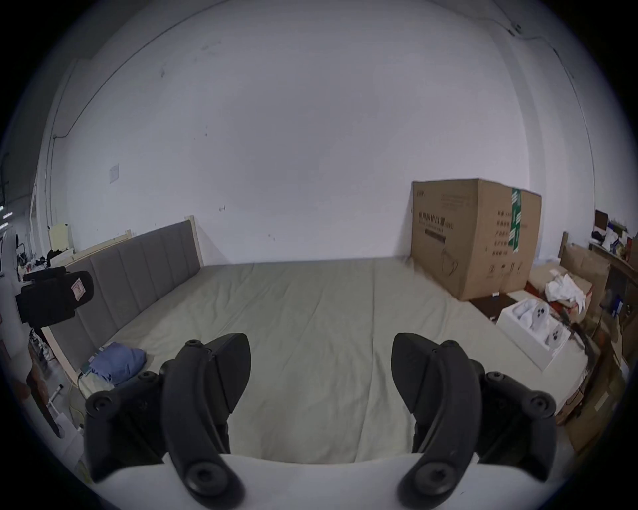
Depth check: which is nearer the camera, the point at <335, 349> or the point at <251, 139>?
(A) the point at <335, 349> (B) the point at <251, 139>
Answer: (A) the point at <335, 349>
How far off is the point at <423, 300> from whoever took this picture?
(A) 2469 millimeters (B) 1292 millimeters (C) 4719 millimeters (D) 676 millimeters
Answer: (D) 676 millimeters
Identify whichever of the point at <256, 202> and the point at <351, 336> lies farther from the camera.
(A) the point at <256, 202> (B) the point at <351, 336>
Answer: (A) the point at <256, 202>
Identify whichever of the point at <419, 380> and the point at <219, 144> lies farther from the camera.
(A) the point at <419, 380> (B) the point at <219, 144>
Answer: (B) the point at <219, 144>
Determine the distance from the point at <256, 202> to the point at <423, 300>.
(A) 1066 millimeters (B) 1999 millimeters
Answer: (A) 1066 millimeters
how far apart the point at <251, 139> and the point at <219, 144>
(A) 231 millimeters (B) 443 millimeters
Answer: (A) 231 millimeters
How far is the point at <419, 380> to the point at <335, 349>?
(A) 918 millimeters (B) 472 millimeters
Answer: (B) 472 millimeters
